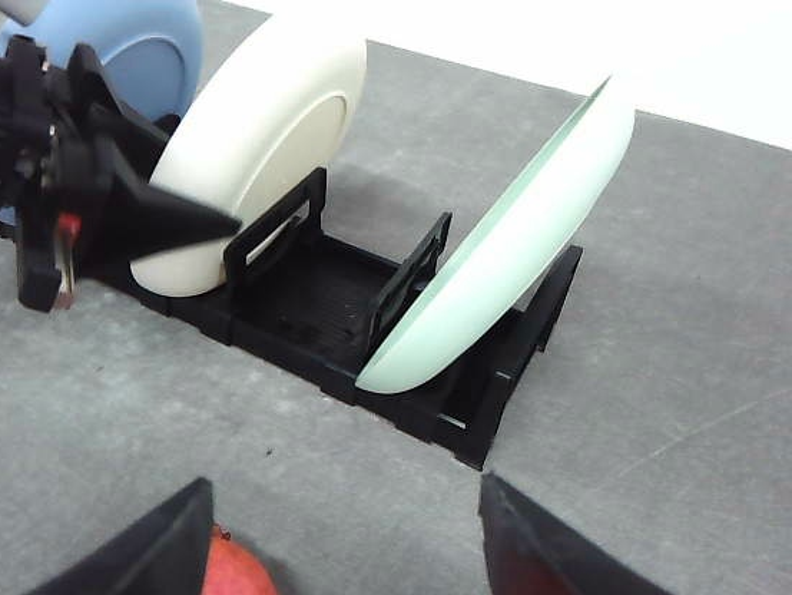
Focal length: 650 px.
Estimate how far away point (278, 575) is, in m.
0.315
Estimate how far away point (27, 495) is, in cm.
34.0
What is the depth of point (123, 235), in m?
0.295
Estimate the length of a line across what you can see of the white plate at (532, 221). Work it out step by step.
Physical size ~ 15.9 cm
Opposite edges: (389, 392), (629, 105)
Size in pixels = sqrt((629 - 389)**2 + (392 - 105)**2) = 374 px
